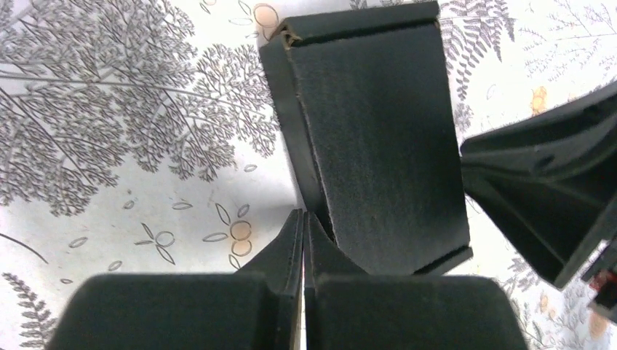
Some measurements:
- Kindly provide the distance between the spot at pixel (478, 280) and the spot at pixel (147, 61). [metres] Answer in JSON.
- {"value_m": 0.130}
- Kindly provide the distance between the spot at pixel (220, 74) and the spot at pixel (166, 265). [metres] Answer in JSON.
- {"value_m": 0.083}
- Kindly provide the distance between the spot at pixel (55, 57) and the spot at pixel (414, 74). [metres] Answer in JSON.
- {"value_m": 0.143}
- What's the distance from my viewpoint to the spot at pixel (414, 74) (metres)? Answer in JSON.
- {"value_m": 0.146}
